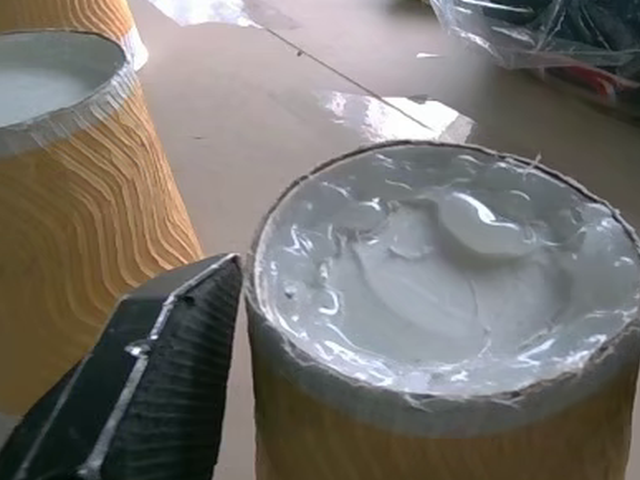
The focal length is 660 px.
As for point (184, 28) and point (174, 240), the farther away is point (184, 28).
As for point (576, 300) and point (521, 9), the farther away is point (521, 9).
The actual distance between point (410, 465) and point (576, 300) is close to 2.9 cm.
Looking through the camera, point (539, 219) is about 9.3 cm away.
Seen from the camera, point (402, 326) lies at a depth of 8.4 cm.
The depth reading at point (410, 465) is 7.7 cm.
